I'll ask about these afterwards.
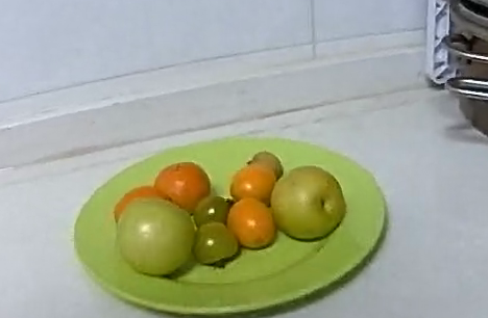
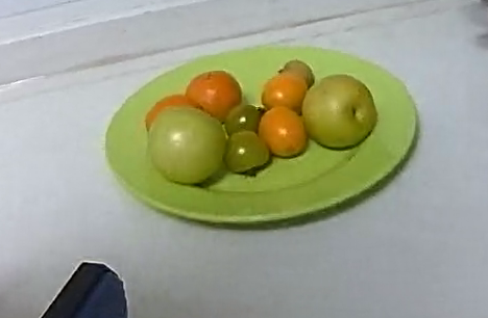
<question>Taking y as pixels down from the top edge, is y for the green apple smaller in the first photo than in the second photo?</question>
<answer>No</answer>
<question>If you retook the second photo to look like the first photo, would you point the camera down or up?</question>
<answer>Up</answer>
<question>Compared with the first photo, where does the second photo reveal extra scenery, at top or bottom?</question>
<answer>Bottom</answer>
